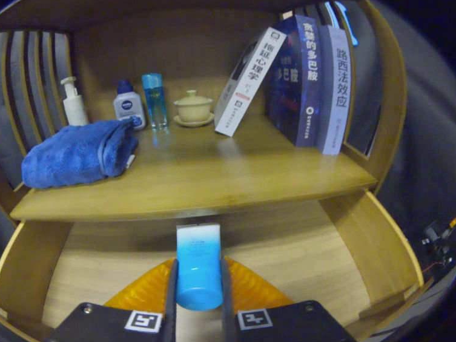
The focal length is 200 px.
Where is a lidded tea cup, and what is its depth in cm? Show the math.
Location: (193, 107)
Endpoints: (175, 108), (211, 108)
Size in the image = 211 − 175 = 36 px
Real size ≈ 7.2 cm
Distance from the camera = focal length × real size / size in the image = 200 × 7.2 / 36 = 40.0 cm
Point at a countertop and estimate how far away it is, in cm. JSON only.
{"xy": [195, 184], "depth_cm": 22.9}
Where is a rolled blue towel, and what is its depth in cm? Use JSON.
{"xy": [77, 154], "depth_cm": 22.2}
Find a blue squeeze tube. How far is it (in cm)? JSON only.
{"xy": [198, 266], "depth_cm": 12.9}
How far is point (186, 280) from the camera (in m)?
0.12
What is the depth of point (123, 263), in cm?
26.5
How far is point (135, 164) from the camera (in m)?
0.28
